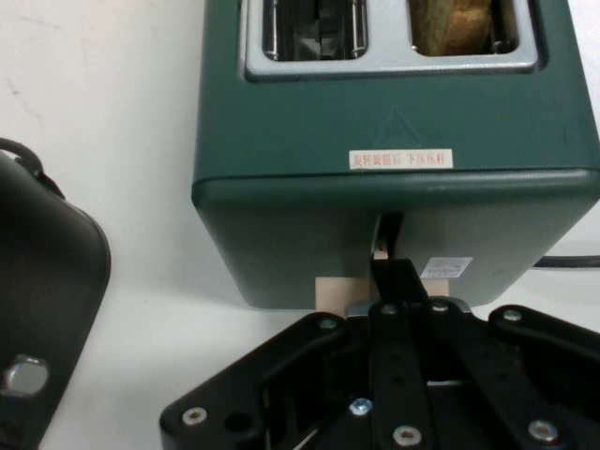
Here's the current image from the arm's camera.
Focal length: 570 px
Q1. Are the camera and the point at <132, 152> separated by more than 80 cm?
A1. no

Q2. Which is the closer of the two, the point at <76, 322> or the point at <152, 188>?
A2. Comparing how far the point at <76, 322> and the point at <152, 188> are from the camera, the nearer is the point at <76, 322>.

Q3. Can you measure the point at <132, 152> to the point at <76, 322>?
A3. Straight-line distance, the point at <132, 152> to the point at <76, 322>: 11.4 cm.

Q4. Measure how far the point at <40, 205> and the point at <102, 218> are from each other.
A4. The point at <40, 205> and the point at <102, 218> are 8.1 cm apart.

